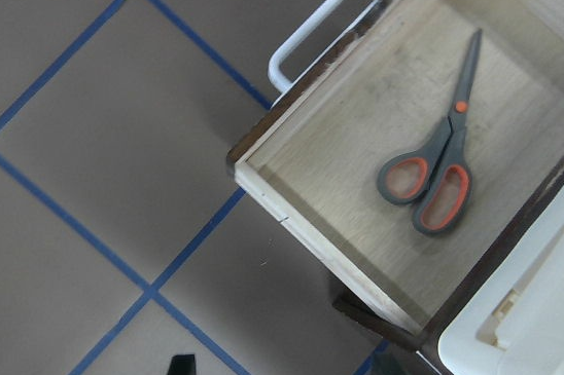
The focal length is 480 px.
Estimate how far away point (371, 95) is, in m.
0.45
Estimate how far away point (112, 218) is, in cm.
54.1
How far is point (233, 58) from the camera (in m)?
0.56
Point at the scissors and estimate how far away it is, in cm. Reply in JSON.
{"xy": [431, 176], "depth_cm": 44.6}
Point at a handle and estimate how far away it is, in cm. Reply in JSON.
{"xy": [438, 212], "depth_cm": 44.2}
